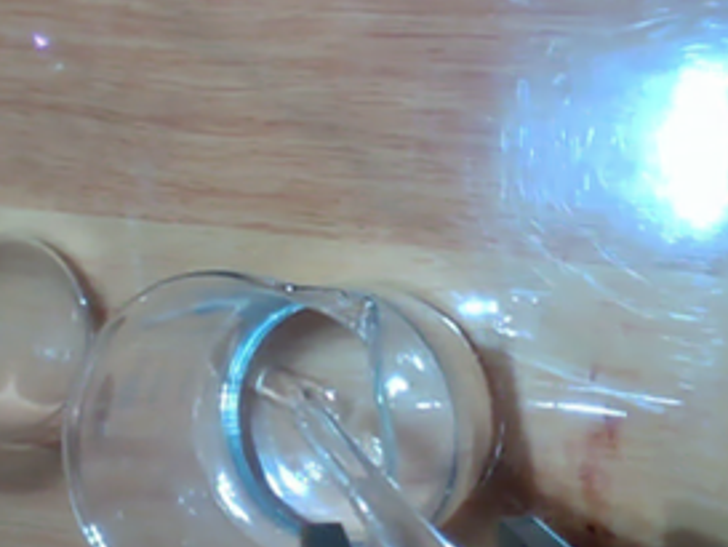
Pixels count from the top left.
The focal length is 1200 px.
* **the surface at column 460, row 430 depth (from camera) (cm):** 36
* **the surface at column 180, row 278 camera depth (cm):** 40
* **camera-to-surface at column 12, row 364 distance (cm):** 43
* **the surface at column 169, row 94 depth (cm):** 41
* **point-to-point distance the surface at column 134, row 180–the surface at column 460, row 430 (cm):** 14
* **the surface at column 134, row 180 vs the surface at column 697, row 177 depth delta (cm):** 6
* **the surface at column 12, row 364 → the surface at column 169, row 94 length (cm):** 11
